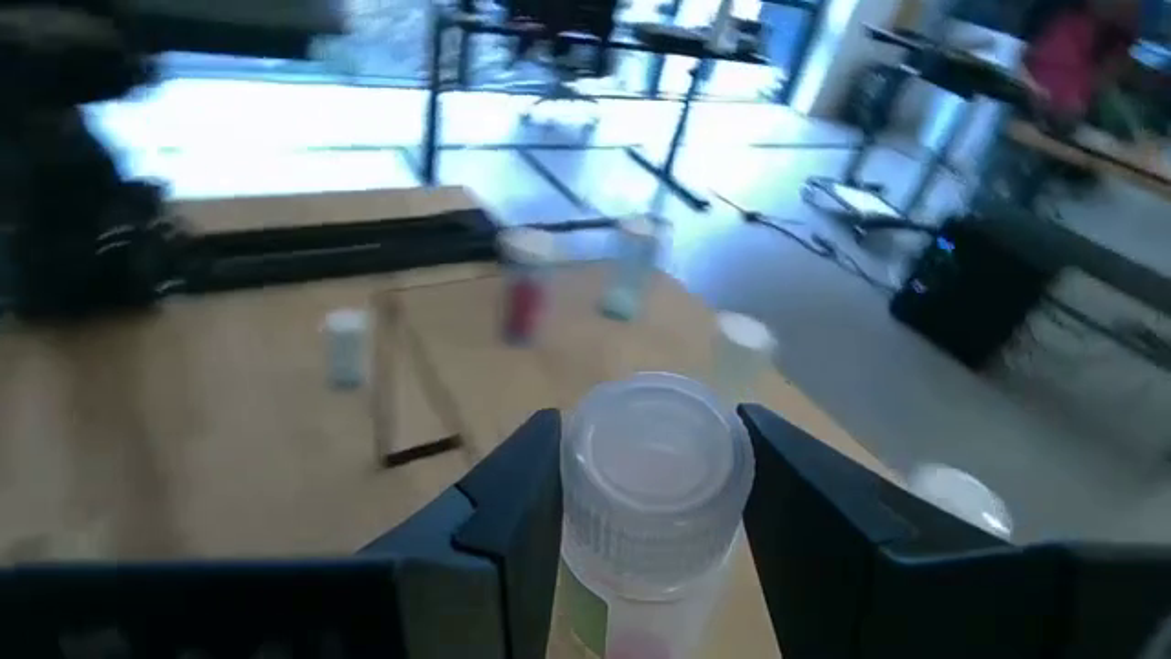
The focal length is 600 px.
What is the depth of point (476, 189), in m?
2.658
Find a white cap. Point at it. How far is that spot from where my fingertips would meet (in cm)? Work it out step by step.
Where the fingertips would meet: at (656, 432), depth ≈ 10.9 cm
White cap: at (526, 244), depth ≈ 29.7 cm
Forward = object depth − fingertip depth = 29.7 − 10.9 = 18.8 cm
Right of the fingertips ≈ -4.7 cm
Down from the fingertips ≈ -6.2 cm
Total distance = √(forward² + right² + down²) = √(18.8² + (-4.7)² + (-6.2)²) = 20.3 cm
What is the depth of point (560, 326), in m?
0.351
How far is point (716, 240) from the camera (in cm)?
278.0
